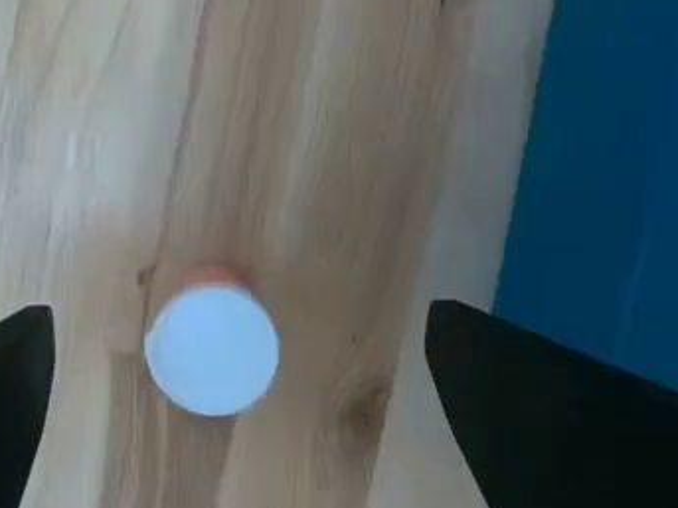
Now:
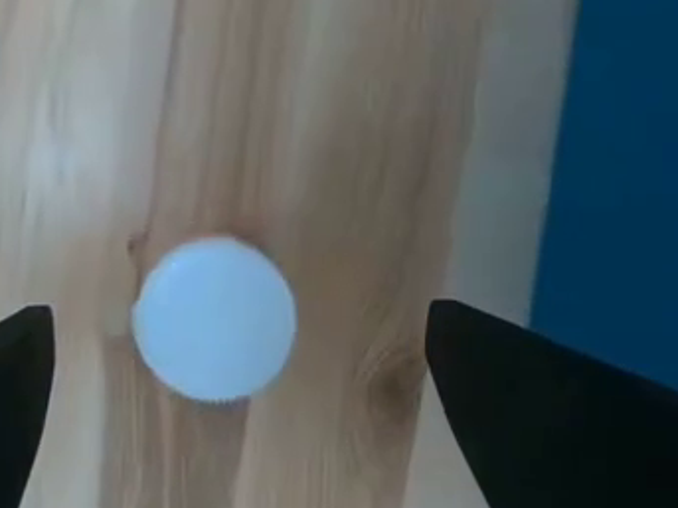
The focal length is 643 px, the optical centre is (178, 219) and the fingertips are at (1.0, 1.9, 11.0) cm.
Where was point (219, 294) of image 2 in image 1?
[216, 321]
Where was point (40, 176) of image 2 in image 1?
[65, 212]
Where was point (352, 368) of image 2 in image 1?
[326, 395]
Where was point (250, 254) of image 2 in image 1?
[242, 292]
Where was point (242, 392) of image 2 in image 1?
[231, 410]
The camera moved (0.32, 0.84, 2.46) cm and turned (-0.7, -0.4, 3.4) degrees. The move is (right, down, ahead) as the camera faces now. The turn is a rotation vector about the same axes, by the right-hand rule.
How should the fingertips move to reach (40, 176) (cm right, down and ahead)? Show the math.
Same point in image 1: (65, 212)
Lens distortion: small
With the camera's turn undone = (65, 212) rotated by (0.7, 0.4, -3.4) degrees = (69, 211)
Shift in y = 211 - 176 = 35 px
Pixels from centre = 211 - 219 = -8 px
Depth = (focal length × move down - pixels from centre × move ahead) / shift = (643 × 0.84 - (-8) × 2.46) / 35 = (540.12 - (-19.68)) / 35 = 559.8 / 35 = 16.0 cm
Right of the camera = (x - centre x) × depth / focal length = (40 - 178) × 16.0 / 643 = -3.4 cm
Down from the camera = (y - centre y) × depth / focal length = (176 - 219) × 16.0 / 643 = -1.1 cm
Offset = (right, down, depth) - fingertips = (-3.4, -1.1, 16.0) - (1.0, 1.9, 11.0) = (-4.4, -3.0, 5.0) cm
Would the fingertips close on that exact spot? no
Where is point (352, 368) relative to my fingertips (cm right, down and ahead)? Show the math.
Same point in image 1: (326, 395)
Lens distortion: small
With the camera's turn undone = (326, 395) rotated by (0.7, 0.4, -3.4) degrees = (340, 378)
Shift in x = 340 - 352 = -12 px
Pixels from centre = 340 - 178 = 162 px
Depth = (focal length × move right - pixels from centre × move ahead) / shift = (643 × 0.32 - 162 × 2.46) / (-12) = (205.76 - 398.52) / (-12) = -192.76 / (-12) = 16.1 cm
Right of the camera = (x - centre x) × depth / focal length = (352 - 178) × 16.1 / 643 = 4.4 cm
Down from the camera = (y - centre y) × depth / focal length = (368 - 219) × 16.1 / 643 = 3.7 cm
Offset = (right, down, depth) - fingertips = (4.4, 3.7, 16.1) - (1.0, 1.9, 11.0) = (3.4, 1.8, 5.1) cm
Would the fingertips close on that exact spot? no
